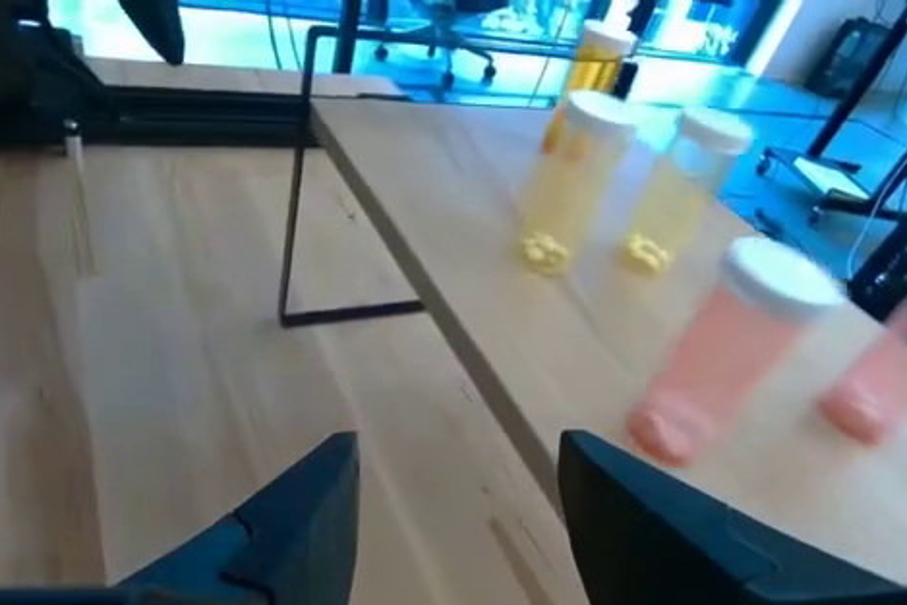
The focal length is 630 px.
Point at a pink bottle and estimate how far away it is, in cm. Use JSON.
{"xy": [774, 292], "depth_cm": 13.9}
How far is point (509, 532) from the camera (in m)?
0.328
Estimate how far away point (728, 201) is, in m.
2.871
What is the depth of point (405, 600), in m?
0.288
